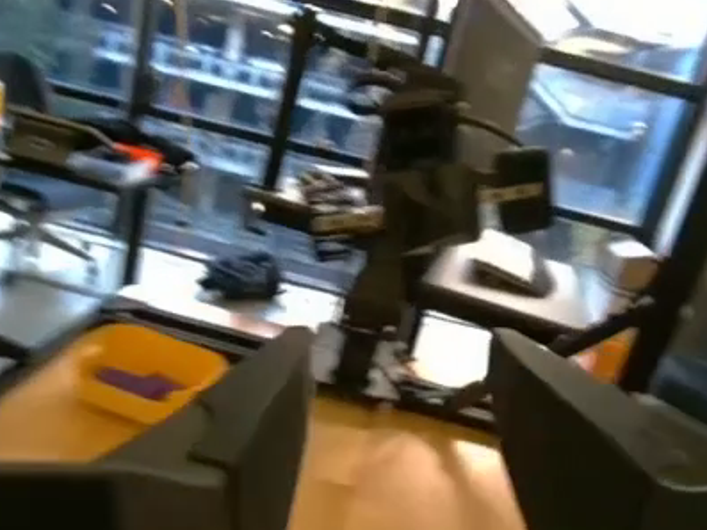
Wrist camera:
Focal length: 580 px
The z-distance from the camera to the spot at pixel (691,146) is 330.0 cm.
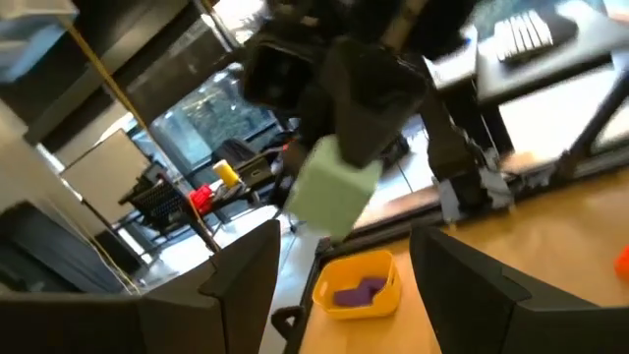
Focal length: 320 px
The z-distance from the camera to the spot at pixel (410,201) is 76.8 cm.
